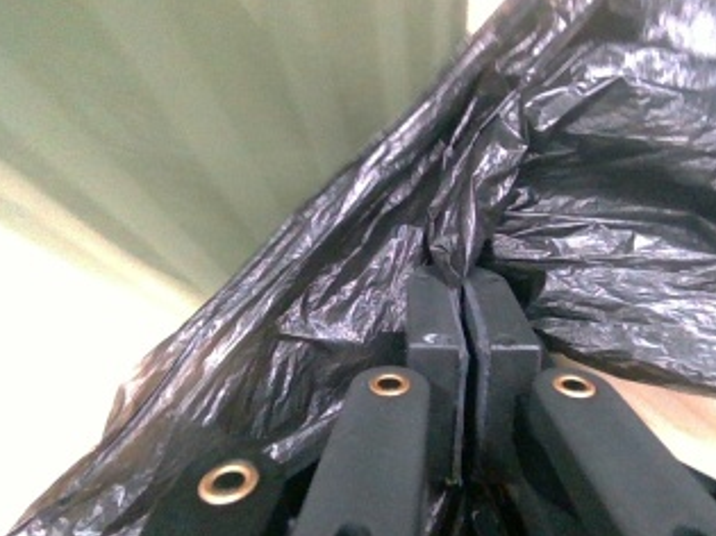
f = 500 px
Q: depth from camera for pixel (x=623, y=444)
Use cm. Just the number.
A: 5.6
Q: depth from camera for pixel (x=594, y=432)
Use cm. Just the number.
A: 5.8
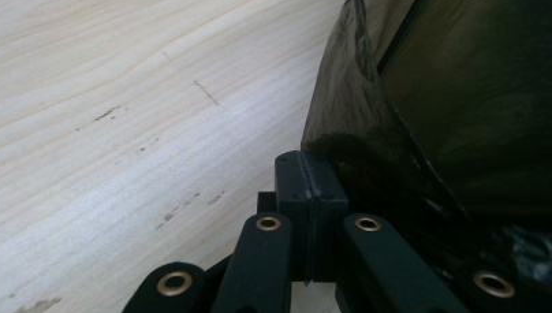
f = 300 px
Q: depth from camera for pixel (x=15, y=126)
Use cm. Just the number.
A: 12.6
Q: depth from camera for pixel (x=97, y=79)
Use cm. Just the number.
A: 14.3
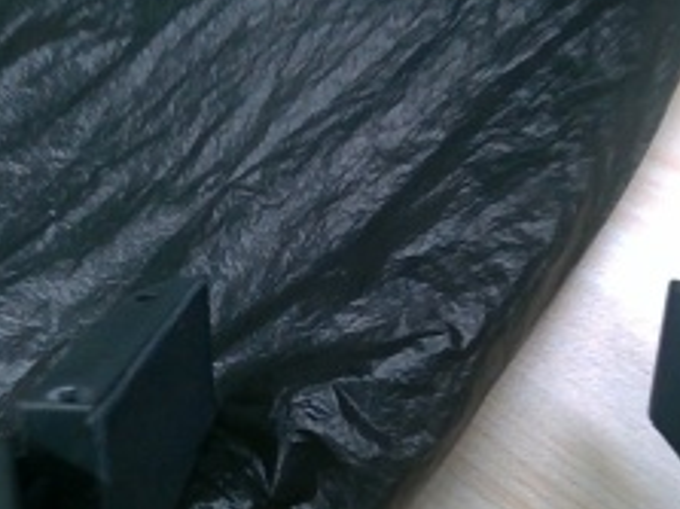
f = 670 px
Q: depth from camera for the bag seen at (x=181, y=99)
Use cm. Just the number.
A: 17.7
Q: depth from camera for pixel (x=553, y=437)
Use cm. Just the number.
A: 14.0
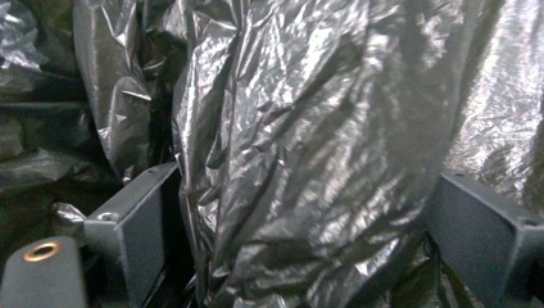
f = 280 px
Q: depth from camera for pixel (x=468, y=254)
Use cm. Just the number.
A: 7.4
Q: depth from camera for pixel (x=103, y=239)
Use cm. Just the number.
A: 6.1
